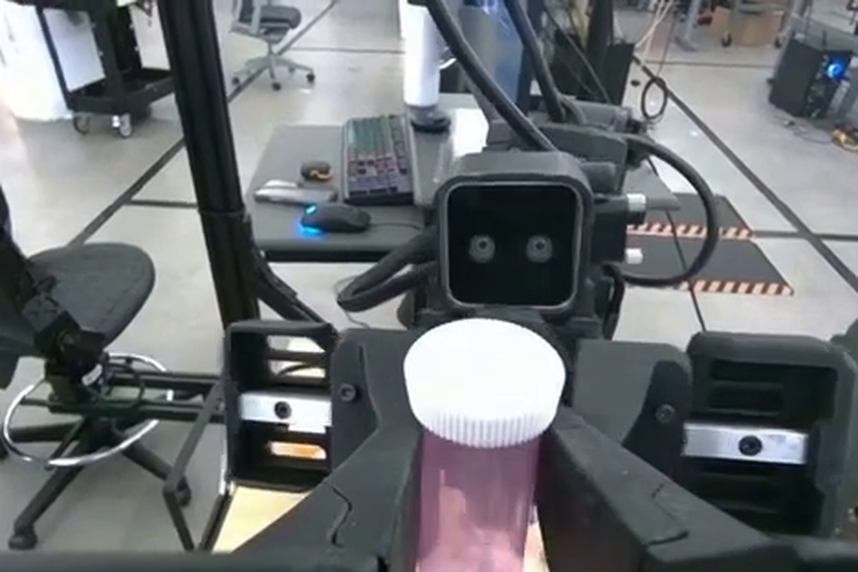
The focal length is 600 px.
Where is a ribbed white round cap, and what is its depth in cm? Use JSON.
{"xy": [483, 365], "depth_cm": 9.4}
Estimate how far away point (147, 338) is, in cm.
219.7
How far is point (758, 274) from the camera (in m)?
2.70
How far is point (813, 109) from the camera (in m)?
4.36
